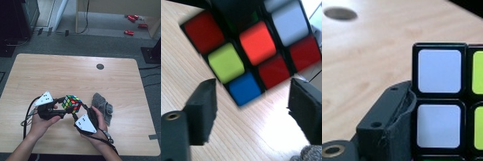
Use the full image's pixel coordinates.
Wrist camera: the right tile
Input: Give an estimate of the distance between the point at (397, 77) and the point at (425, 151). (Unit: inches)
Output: roughly 9.9 inches
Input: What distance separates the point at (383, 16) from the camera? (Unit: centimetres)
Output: Its depth is about 47.9 centimetres.
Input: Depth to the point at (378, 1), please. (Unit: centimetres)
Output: Depth: 52.8 centimetres.
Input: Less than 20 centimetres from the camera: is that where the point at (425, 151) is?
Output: yes
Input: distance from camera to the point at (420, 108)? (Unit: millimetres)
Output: Approximately 96 millimetres.
